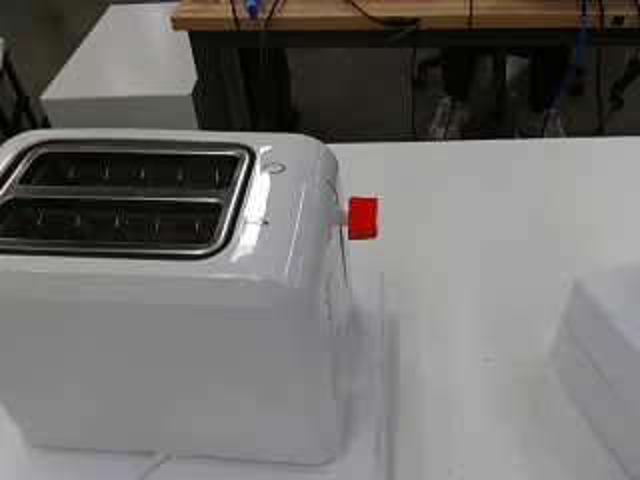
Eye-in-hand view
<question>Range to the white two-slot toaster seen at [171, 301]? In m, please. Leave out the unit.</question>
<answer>0.324</answer>
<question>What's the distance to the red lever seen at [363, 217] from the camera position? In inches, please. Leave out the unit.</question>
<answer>15.7</answer>
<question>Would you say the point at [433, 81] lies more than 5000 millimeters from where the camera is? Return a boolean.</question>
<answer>false</answer>
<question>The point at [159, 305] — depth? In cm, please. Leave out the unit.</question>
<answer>32.7</answer>
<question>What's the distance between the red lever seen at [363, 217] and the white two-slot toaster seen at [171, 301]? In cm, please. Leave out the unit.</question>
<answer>14.0</answer>
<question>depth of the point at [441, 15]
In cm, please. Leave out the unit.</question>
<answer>114.9</answer>
